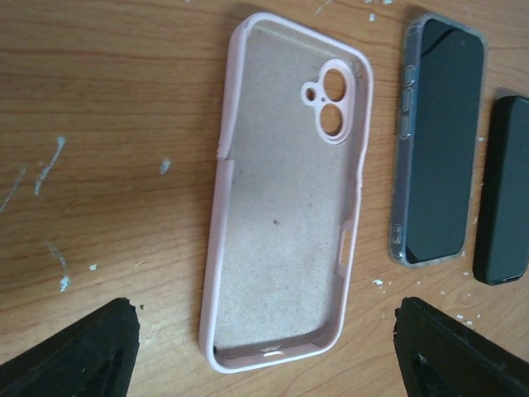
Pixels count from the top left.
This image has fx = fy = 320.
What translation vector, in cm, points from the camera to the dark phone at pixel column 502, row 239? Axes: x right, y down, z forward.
19.4, 3.2, 25.9
